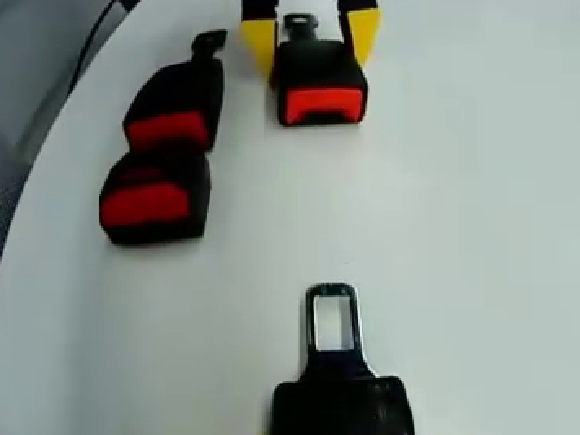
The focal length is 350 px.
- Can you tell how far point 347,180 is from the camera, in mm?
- About 189mm
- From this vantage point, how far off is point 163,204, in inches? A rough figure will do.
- About 6in
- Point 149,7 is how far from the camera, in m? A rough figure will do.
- About 0.35m
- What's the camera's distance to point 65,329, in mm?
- About 147mm
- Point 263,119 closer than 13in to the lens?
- Yes
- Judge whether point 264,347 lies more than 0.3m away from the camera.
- No
